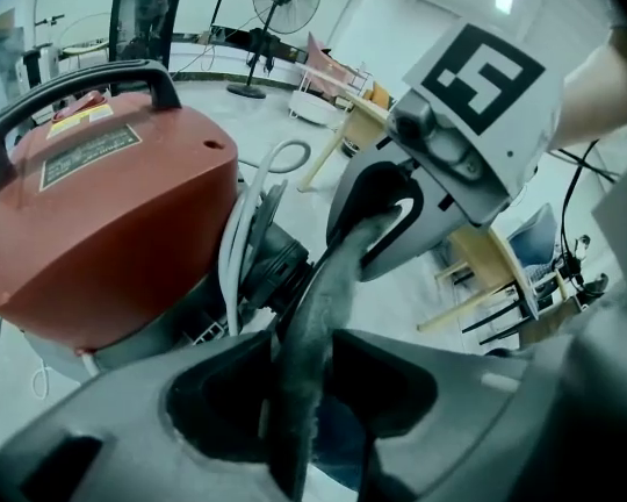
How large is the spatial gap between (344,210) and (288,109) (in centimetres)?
193.7

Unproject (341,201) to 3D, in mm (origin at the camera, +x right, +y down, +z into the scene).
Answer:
(26, -44, 153)

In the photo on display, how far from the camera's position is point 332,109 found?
1390 mm

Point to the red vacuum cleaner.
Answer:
(106, 208)

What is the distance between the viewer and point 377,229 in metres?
0.139

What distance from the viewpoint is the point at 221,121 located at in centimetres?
89.3

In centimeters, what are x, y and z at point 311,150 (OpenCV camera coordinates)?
(-0.7, -71.3, 113.5)

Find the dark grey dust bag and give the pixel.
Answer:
(321,300)

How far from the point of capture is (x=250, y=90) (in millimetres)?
1354

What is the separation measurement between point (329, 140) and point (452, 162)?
158.9cm

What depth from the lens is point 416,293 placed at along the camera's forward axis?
2.694 ft

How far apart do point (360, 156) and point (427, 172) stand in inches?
2.38

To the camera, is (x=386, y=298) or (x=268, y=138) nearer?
(x=386, y=298)

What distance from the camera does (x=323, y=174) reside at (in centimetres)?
100.8

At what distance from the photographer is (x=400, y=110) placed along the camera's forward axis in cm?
9.0

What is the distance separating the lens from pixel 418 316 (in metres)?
0.746

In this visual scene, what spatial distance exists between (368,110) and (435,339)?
1.010 meters

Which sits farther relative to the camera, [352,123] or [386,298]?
[386,298]

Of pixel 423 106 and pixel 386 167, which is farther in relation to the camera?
pixel 386 167
